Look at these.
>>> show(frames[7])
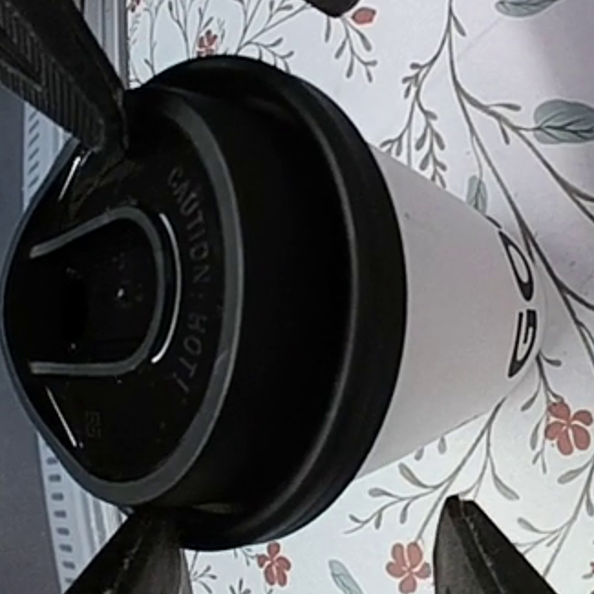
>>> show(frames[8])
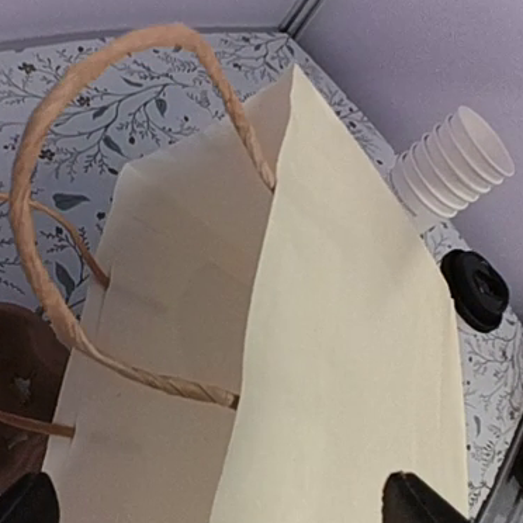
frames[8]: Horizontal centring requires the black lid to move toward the left.
